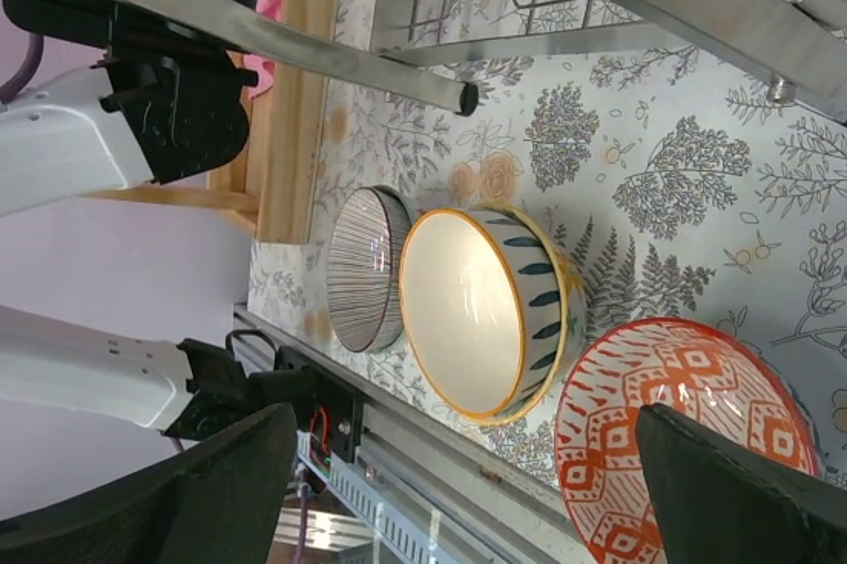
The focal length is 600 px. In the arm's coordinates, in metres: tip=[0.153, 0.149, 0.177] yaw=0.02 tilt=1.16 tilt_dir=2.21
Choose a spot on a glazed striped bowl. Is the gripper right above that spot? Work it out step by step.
Glazed striped bowl: at (484, 293)
Where the gripper would land: (795, 355)
Gap right in the image ≈ -0.159 m
Gap up in the image ≈ 0.026 m
Image right, in the arm's axes = (cos(yaw), sin(yaw)) = (cos(0.02), sin(0.02)) = (1.000, 0.020)
Image up, in the arm's axes = (-sin(yaw), cos(yaw)) = (-0.020, 1.000)
Move = gap right × image right + gap up × image up = -0.159 × (1.000, 0.020) + 0.026 × (-0.020, 1.000) = (-0.160, 0.023) m
Target = tip + move = (0.153, 0.149) + (-0.160, 0.023) = (-0.007, 0.172) m
Length of the move = √((-0.160)² + 0.023²) = 0.162 m
Lined up (within 0.02 m)? 0.162 ≥ 0.02, so no
